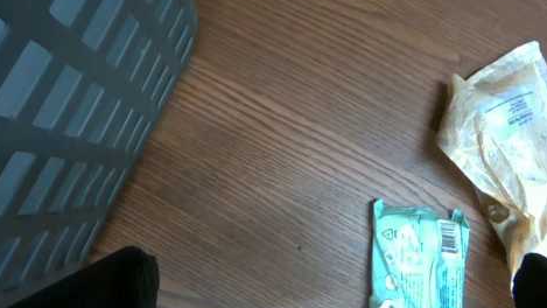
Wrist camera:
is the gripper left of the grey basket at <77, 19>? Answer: no
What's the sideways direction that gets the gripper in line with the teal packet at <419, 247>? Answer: right
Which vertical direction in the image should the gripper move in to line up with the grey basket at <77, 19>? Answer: up
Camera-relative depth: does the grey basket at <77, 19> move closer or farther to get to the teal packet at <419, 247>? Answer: farther
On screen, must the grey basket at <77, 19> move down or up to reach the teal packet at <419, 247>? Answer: down
